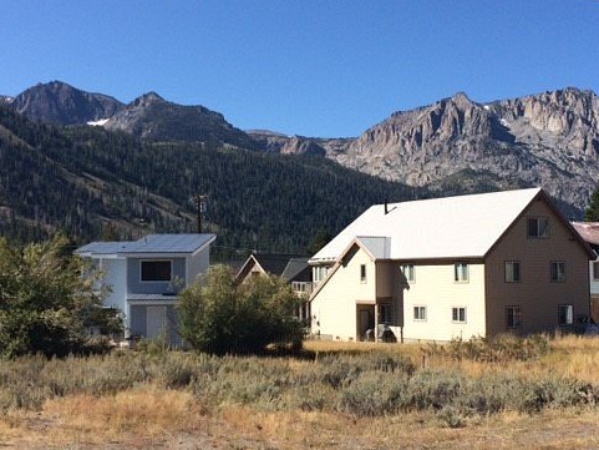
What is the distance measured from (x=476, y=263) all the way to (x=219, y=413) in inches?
1275

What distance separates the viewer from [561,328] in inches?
1928

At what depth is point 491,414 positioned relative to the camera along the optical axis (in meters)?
17.6

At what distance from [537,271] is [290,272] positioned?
29656mm

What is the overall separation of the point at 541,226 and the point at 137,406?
1466 inches

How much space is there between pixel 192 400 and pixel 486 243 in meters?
31.8

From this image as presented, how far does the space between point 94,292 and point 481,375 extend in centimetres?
1665

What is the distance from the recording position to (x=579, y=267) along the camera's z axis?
167 ft

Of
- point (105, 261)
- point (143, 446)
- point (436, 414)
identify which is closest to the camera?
point (143, 446)

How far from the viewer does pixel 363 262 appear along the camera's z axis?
54189 mm

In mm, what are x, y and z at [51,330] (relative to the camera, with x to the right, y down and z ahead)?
(-8718, 3727, 30254)

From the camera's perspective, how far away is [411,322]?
51.4 metres

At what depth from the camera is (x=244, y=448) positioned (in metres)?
13.9

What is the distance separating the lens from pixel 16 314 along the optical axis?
29.5 m

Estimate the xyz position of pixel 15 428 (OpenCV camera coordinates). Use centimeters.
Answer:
(-509, 365, 1548)

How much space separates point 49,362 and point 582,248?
34765mm

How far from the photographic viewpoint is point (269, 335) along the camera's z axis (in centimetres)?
3797

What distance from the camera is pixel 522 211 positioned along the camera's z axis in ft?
159

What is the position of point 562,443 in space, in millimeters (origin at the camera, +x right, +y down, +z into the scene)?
(4176, 3466, 13320)

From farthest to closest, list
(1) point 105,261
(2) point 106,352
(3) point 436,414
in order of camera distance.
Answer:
1. (1) point 105,261
2. (2) point 106,352
3. (3) point 436,414

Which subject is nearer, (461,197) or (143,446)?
(143,446)

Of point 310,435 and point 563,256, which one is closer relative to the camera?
point 310,435

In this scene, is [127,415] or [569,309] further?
[569,309]
